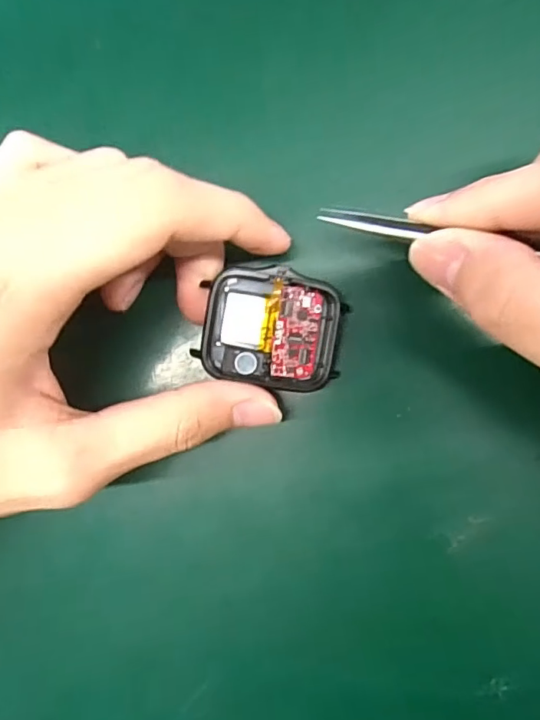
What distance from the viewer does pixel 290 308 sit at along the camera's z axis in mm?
174

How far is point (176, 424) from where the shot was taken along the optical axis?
15.6 centimetres

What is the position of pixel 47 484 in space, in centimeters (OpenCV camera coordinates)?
(-6.1, 3.4, 14.4)

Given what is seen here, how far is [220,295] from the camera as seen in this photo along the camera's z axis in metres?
0.171

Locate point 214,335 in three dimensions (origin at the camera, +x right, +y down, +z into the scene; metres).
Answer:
(-0.018, -0.008, 0.173)

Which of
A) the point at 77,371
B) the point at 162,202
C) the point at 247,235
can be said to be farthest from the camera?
the point at 77,371

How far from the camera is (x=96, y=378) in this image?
0.586 feet

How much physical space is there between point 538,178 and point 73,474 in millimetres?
141

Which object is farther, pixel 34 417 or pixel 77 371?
pixel 77 371

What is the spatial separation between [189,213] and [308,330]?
6.0 cm

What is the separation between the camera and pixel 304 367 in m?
0.177

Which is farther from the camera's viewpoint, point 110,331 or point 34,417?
point 110,331

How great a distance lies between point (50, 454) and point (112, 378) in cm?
4.5

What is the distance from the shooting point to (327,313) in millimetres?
176

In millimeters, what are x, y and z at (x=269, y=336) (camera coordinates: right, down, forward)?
(0, -8, 175)

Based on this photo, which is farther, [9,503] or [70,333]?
[70,333]

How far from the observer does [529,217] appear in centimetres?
12.8

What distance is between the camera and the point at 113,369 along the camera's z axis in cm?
18.3

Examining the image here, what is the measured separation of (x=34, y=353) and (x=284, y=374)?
0.078 m

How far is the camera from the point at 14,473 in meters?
0.141

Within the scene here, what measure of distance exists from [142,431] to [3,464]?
0.037 m

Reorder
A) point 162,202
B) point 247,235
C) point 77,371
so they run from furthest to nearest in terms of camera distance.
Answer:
point 77,371 → point 247,235 → point 162,202
